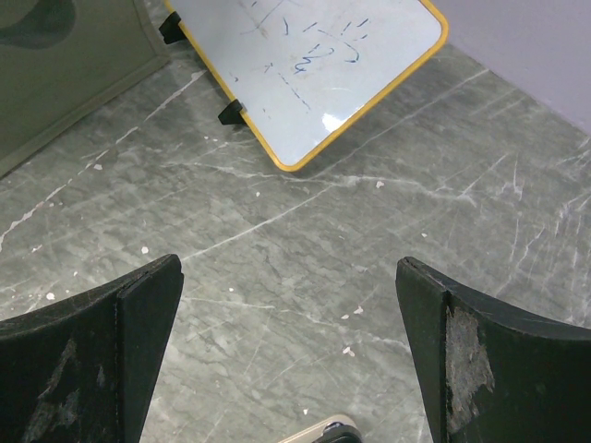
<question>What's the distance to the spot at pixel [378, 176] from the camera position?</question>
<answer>Somewhere near 42.8 cm.</answer>
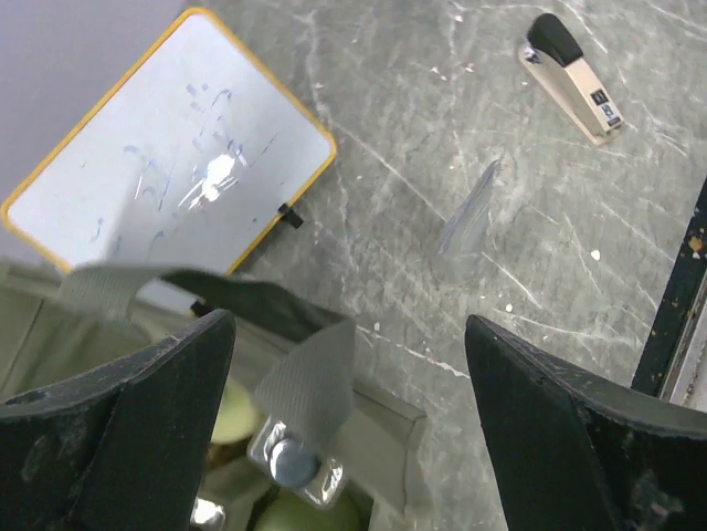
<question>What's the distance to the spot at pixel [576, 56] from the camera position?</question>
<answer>Somewhere near 45.0 cm.</answer>
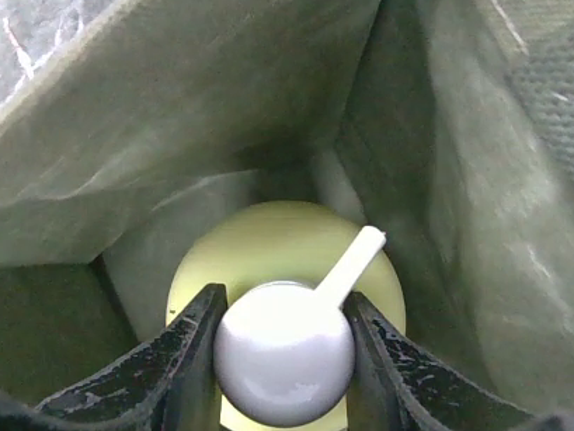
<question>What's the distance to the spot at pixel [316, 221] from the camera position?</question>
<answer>Somewhere near 16.1 cm.</answer>
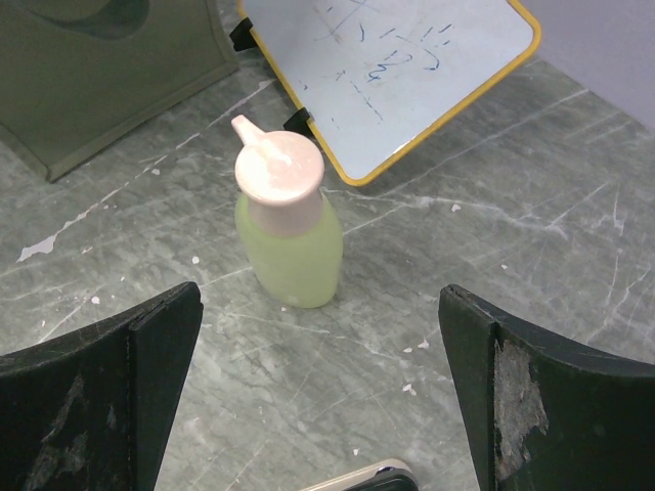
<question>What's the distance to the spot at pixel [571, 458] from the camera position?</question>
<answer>Somewhere near 7.1 cm.</answer>
